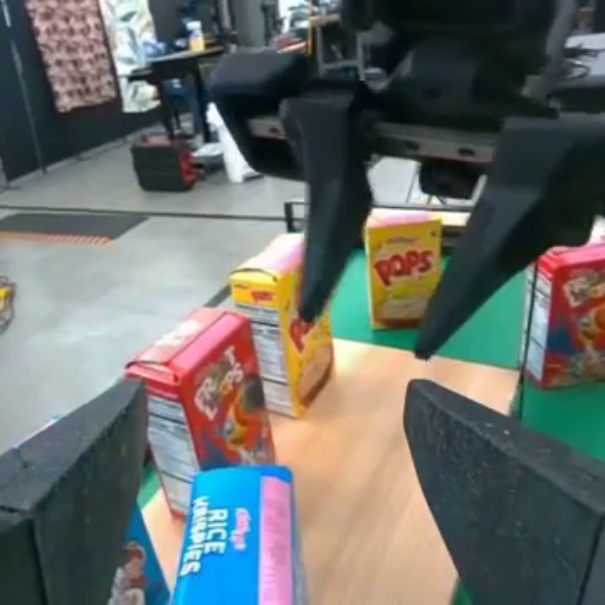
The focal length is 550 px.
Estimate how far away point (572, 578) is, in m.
0.062
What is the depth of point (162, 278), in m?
3.032
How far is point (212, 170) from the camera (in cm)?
472.3
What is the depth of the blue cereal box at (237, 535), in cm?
19.8
